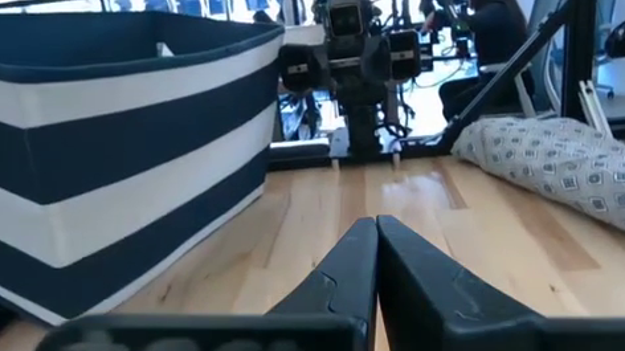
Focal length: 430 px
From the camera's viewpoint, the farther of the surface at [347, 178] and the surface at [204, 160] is the surface at [347, 178].
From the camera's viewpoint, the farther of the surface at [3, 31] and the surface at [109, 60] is the surface at [109, 60].
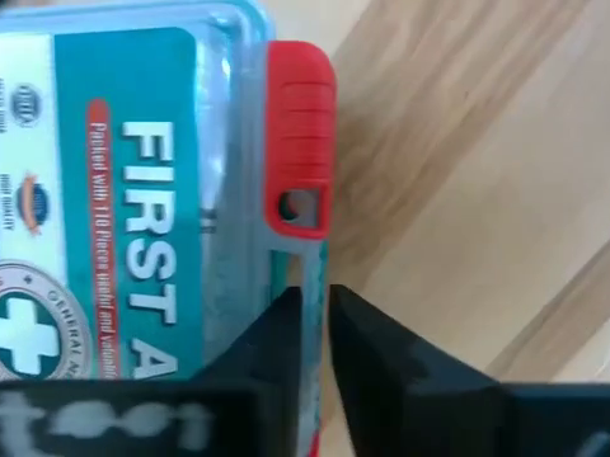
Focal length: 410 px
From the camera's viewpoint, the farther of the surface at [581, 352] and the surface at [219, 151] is the surface at [581, 352].
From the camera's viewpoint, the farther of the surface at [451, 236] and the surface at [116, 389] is the surface at [451, 236].
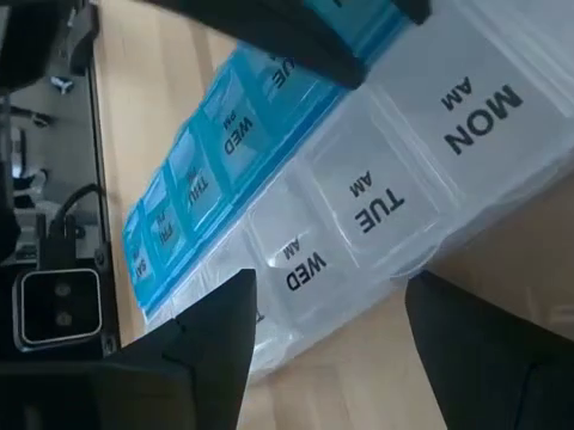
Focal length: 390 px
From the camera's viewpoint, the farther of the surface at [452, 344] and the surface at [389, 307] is the surface at [389, 307].
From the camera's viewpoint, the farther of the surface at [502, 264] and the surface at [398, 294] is the surface at [398, 294].
